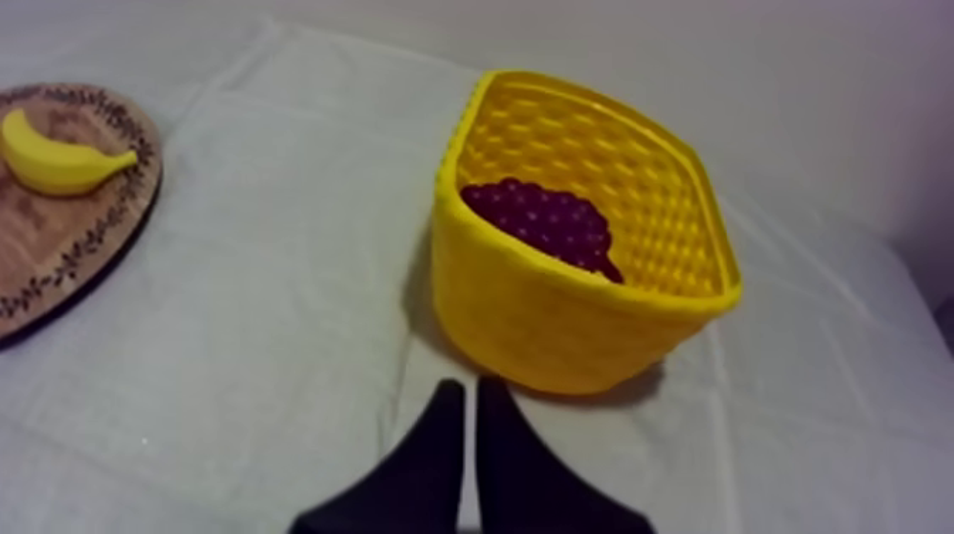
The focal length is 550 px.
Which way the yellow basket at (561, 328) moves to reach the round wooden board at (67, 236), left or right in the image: left.
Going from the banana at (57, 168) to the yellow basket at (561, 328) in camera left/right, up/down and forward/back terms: 331 mm to the right, 98 mm down and 16 mm back.
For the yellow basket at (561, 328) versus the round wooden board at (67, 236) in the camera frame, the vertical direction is down.
